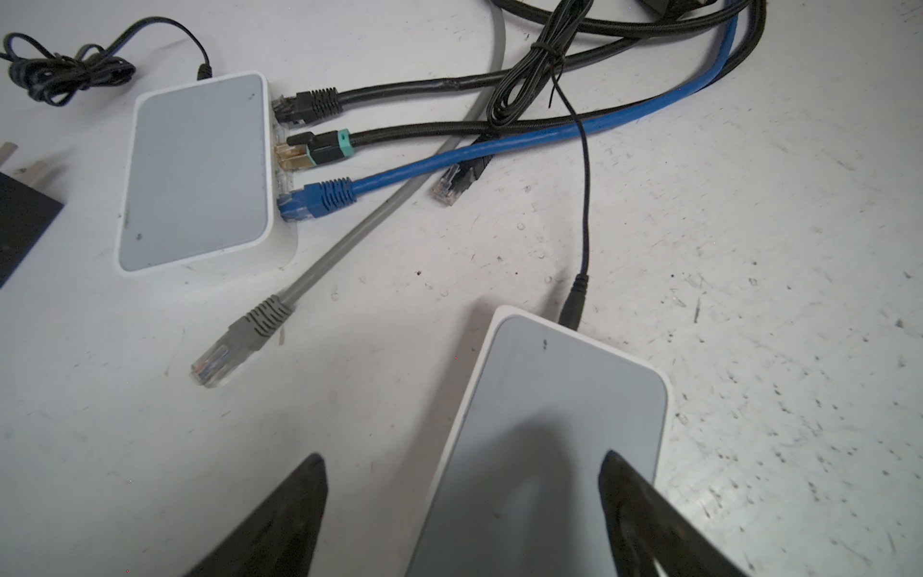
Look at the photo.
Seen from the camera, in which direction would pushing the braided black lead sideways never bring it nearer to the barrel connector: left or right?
Left.
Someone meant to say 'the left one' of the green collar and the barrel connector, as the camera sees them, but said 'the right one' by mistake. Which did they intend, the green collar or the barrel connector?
The green collar.
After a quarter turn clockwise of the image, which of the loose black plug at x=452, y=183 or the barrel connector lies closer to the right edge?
The loose black plug.
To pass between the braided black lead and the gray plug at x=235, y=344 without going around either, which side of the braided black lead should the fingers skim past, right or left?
Left.
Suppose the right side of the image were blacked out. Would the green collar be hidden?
No.
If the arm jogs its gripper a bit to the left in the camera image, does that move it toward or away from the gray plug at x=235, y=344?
Toward.
